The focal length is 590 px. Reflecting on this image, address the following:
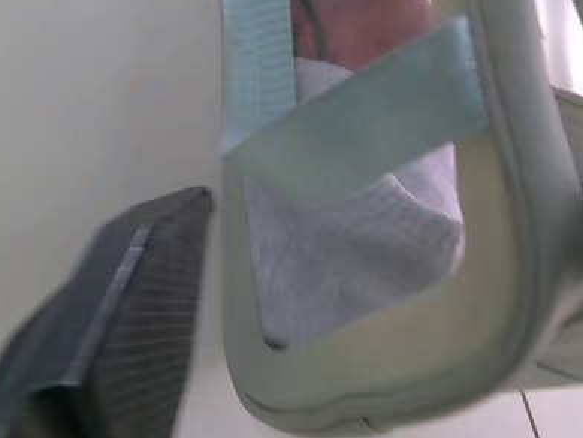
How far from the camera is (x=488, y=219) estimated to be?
93 mm

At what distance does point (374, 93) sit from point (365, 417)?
0.208 feet

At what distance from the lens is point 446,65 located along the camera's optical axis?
9.5cm

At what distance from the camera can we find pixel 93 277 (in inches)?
2.78

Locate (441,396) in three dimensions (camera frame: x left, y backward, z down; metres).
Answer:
(-0.026, -0.101, 0.030)

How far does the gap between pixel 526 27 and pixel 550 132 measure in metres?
0.018

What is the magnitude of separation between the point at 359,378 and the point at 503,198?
0.155 feet

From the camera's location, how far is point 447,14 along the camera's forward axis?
0.317ft

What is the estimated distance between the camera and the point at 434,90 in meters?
0.097

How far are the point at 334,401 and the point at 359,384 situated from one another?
0.49 inches

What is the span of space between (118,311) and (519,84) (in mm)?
68

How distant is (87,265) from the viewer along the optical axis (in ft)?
0.239

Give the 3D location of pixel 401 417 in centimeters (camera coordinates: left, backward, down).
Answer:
(-2.0, -10.9, 3.6)

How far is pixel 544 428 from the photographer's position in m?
0.245

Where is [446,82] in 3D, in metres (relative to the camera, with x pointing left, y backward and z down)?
(-0.026, -0.095, -0.023)

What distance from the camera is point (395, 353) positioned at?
10.9 centimetres

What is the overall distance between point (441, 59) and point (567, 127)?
0.031 metres

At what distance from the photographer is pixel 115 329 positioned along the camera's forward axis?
65 mm
